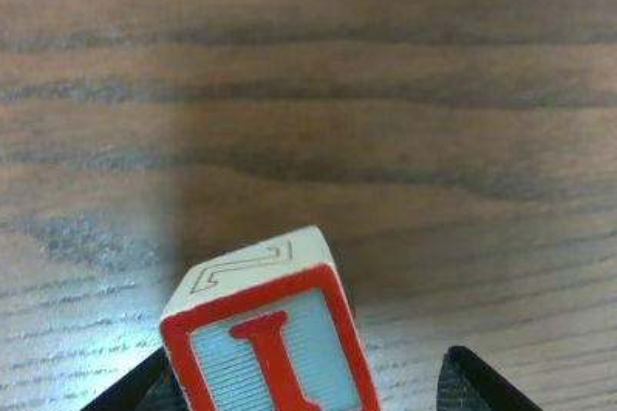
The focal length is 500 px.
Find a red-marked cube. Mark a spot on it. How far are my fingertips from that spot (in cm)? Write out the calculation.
Where the fingertips would meet: at (307, 371), depth ~ 9.5 cm
Red-marked cube: at (262, 340), depth ~ 8.2 cm
Ahead = object depth - fingertip depth = 8.2 - 9.5 = -1.3 cm
Right of the fingertips ~ -0.7 cm
Down from the fingertips ~ -1.0 cm
Straight-line distance = sqrt(ahead**2 + right**2 + down**2) = sqrt((-1.3)**2 + (-0.7)**2 + (-1.0)**2) = 1.8 cm
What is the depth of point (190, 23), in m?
0.10
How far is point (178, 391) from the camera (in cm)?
8.9
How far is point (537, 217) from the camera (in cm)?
11.3
